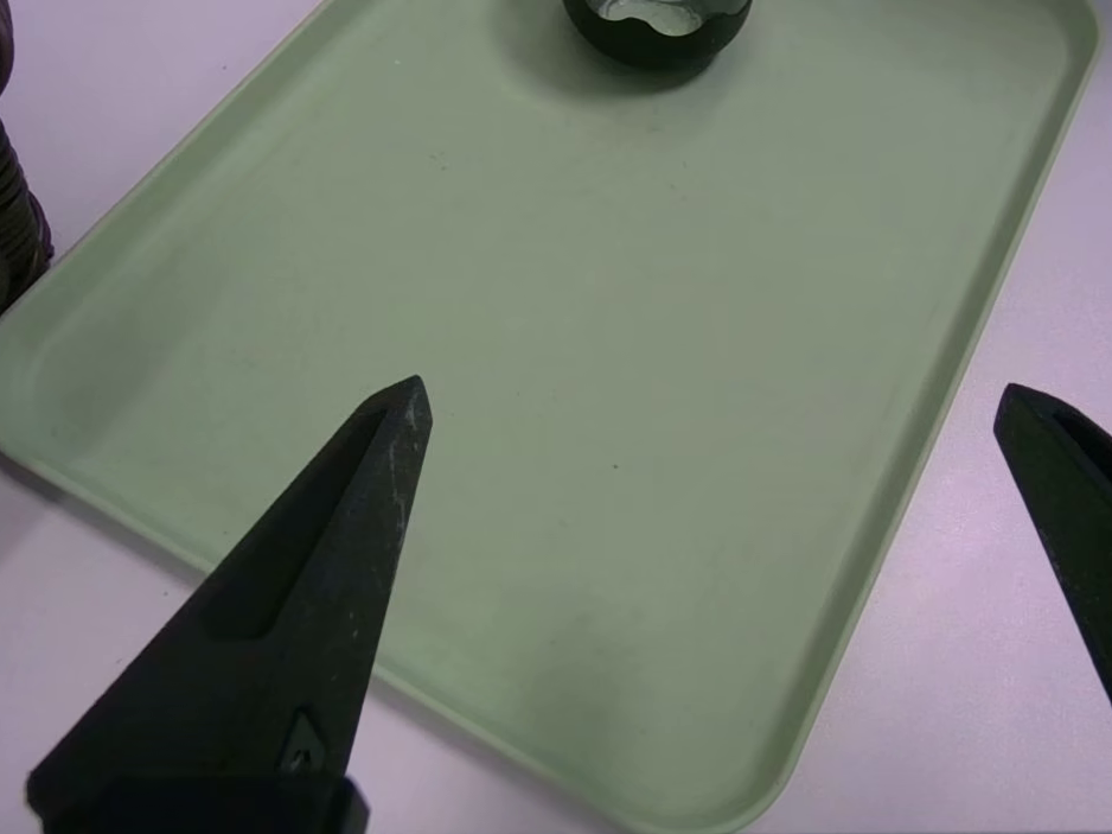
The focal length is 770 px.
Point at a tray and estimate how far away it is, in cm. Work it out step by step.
Pixel: (628, 356)
Endpoints: (197, 128), (930, 446)
Span in the image = sqrt((930 - 197)**2 + (446 - 128)**2) = 799 px
Real span ~ 27.2 cm
Depth = focal length * real span / span in the image = 770 * 27.2 / 799 = 26.2 cm
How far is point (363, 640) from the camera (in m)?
0.093
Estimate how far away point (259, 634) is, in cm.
7.5
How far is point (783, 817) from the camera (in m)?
0.217
